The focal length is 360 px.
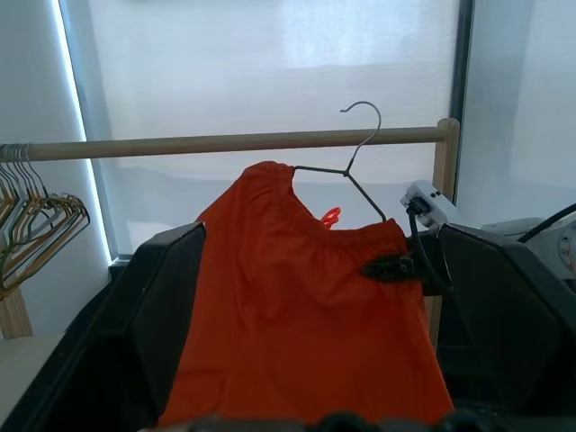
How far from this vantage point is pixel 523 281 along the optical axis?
7.1 centimetres

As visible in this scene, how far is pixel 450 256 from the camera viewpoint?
102 mm

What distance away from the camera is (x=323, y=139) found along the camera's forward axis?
0.603 meters

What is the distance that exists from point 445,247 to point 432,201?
0.228 metres

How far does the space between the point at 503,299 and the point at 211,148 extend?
61.0 cm

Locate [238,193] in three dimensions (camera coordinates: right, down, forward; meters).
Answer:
(-0.049, -0.022, 0.372)

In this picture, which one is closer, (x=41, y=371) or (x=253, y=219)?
(x=41, y=371)

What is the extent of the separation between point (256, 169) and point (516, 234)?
25.4 centimetres

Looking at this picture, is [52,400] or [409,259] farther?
[409,259]

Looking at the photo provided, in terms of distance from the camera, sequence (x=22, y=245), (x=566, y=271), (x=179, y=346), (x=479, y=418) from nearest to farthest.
(x=479, y=418) < (x=179, y=346) < (x=566, y=271) < (x=22, y=245)

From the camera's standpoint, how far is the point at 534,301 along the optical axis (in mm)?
68

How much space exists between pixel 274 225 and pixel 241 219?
0.035m

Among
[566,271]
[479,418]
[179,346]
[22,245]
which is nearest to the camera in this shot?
[479,418]

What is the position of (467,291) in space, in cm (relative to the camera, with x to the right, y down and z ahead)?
(4.7, 2.0, 9.2)

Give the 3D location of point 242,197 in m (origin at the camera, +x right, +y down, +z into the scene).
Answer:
(-0.045, -0.018, 0.371)

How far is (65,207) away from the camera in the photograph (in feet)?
2.324

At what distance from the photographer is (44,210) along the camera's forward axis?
671 millimetres

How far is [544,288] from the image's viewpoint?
6.8cm

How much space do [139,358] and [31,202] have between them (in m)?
0.694

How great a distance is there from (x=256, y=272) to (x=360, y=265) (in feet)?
0.333

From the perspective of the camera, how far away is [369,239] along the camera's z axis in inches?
13.47

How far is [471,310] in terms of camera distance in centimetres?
9.0
